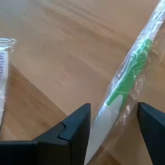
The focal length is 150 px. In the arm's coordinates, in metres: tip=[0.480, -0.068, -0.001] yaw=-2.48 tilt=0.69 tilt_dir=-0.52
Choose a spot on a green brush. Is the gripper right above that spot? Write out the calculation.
Green brush: pixel (134, 68)
Spot straight below the gripper: (117, 107)
Offset right in the image ≈ 0.014 m
Offset up in the image ≈ 0.029 m
Image right, in the arm's axes = (cos(yaw), sin(yaw)) = (cos(-2.48), sin(-2.48)) = (-0.789, -0.614)
Image up, in the arm's axes = (-sin(yaw), cos(yaw)) = (0.614, -0.789)
Move = offset right × image right + offset up × image up = 0.014 × (-0.789, -0.614) + 0.029 × (0.614, -0.789) = (0.007, -0.031) m
New position = tip + move = (0.480, -0.068) + (0.007, -0.031) = (0.487, -0.099) m
Distance to move = √(0.007² + (-0.031)²) = 0.032 m
Lined up (within 0.02 m)? 0.032 ≥ 0.02, so no
